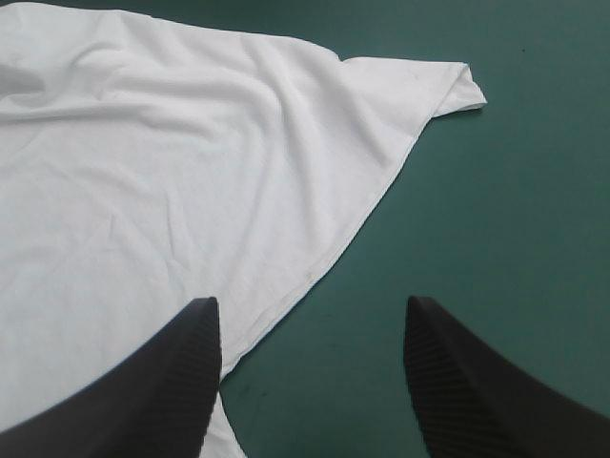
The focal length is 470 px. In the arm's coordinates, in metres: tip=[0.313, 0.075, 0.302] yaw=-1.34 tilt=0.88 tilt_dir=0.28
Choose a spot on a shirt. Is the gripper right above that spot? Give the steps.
Shirt: pixel (172, 172)
Where the gripper would land: (321, 421)
Error right in the image ≈ -0.129 m
Error up in the image ≈ 0.196 m
Image right, in the arm's axes = (cos(yaw), sin(yaw)) = (cos(-1.34), sin(-1.34)) = (0.229, -0.973)
Image up, in the arm's axes = (-sin(yaw), cos(yaw)) = (0.973, 0.229)
Move = error right × image right + error up × image up = -0.129 × (0.229, -0.973) + 0.196 × (0.973, 0.229) = (0.161, 0.170) m
Target = tip + move = (0.313, 0.075) + (0.161, 0.170) = (0.474, 0.245) m
Length of the move = √(0.161² + 0.170²) = 0.234 m
Lined up (within 0.02 m)? 0.234 ≥ 0.02, so no
